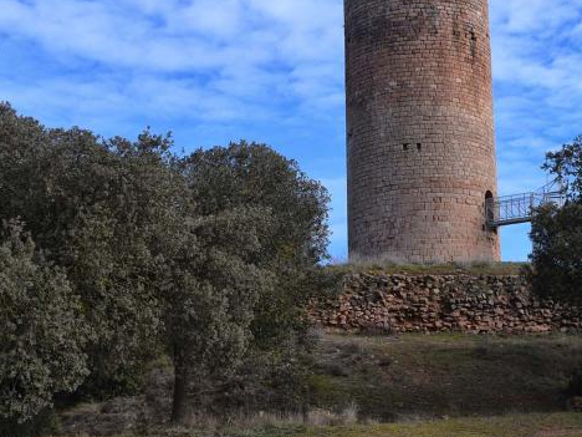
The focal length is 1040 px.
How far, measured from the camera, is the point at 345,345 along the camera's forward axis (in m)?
27.1

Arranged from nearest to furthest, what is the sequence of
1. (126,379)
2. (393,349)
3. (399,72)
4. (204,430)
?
(204,430) → (126,379) → (393,349) → (399,72)

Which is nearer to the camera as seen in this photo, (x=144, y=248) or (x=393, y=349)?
(x=144, y=248)

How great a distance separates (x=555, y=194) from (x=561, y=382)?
705cm

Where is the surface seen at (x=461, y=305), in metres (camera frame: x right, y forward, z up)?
(5.01, 30.33, -2.56)

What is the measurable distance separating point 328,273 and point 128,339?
33.2 feet

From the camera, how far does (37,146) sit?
13.0 metres

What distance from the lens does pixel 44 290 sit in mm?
12315

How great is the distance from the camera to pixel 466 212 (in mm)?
32675

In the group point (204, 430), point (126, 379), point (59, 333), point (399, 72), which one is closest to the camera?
point (59, 333)

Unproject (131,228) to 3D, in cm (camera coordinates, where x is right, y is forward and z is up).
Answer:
(-202, 1354, -13)

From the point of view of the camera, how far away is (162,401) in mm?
22868

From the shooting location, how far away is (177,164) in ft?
65.2

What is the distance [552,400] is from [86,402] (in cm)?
1028

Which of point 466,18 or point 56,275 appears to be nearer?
point 56,275

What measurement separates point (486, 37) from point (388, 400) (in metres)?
16.1

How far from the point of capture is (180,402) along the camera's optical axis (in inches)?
798

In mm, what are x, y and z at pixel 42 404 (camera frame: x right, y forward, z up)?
(-2882, 12549, -2166)

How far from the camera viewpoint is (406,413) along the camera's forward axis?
851 inches

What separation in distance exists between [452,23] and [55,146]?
73.3ft

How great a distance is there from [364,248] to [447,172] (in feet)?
11.9

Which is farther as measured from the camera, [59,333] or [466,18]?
[466,18]

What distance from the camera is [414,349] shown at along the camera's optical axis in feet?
88.1
